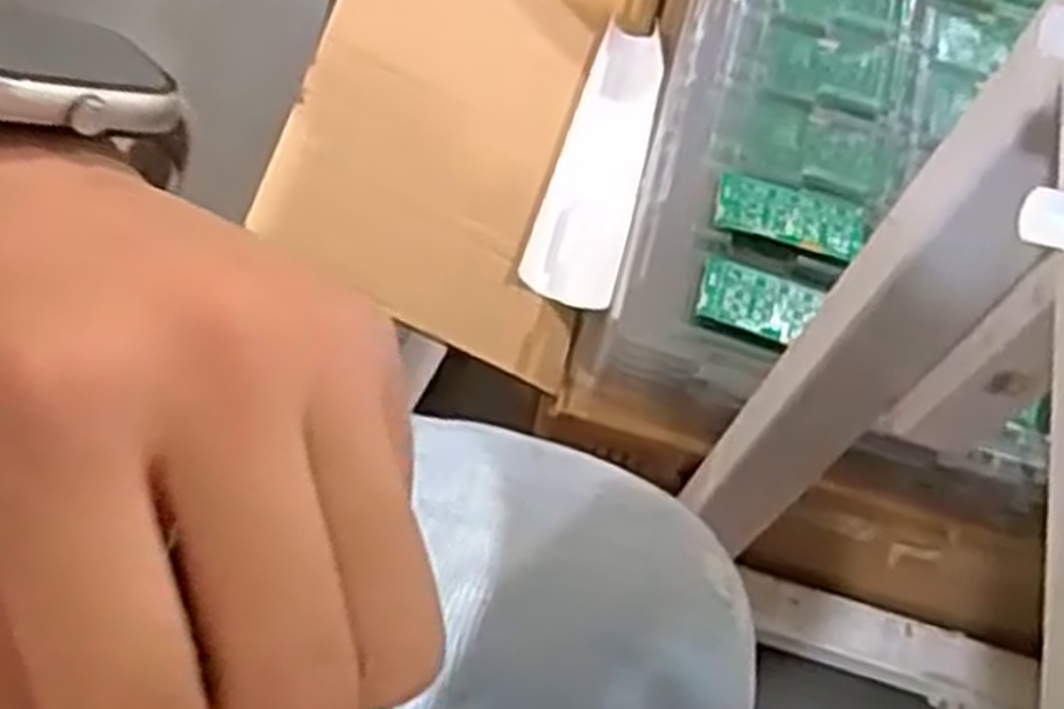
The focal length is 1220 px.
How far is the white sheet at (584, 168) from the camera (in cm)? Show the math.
Edge pixels: (651, 34), (561, 306)
True size ≈ 20.6 cm
Size in pixels = sqrt((651 - 561)^2 + (306 - 34)^2) = 287 px
Depth = focal length * true size / size in pixels = 1220 * 20.6 / 287 = 87.6 cm
